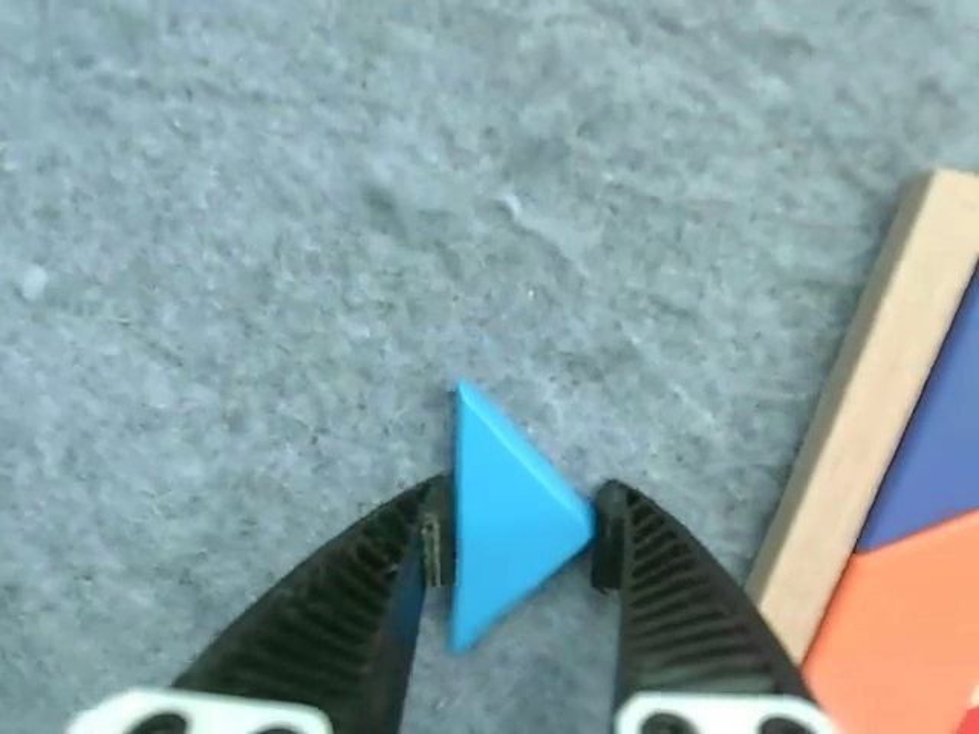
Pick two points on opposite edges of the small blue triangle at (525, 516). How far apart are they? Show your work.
Real size ≈ 2.3 cm
Edge pixels: (452, 515), (591, 518)
Size in pixels = sqrt((591 - 452)^2 + (518 - 515)^2) = 139 px
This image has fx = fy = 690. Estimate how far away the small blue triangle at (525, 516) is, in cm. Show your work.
Distance = focal length * real size / size in pixels = 690 * 2.3 / 139 = 11.4 cm
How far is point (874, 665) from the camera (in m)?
0.108
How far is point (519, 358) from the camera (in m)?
0.120
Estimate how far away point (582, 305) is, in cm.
11.7
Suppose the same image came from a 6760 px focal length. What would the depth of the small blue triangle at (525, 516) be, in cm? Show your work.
Distance = focal length * real size / size in pixels = 6760 * 2.3 / 139 = 111.9 cm
